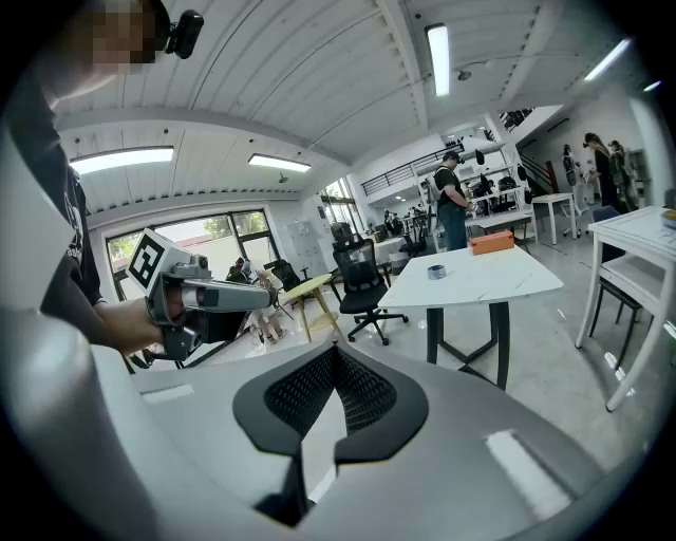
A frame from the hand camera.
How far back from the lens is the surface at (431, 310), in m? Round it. Around 0.7 m.
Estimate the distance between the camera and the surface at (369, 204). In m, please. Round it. Around 5.4 m.
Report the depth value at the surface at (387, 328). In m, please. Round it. Around 1.6 m.
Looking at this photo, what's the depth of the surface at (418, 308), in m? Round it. Around 0.6 m.
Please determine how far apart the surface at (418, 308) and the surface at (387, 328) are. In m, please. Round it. Around 1.2 m.
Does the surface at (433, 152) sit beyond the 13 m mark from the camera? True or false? False.
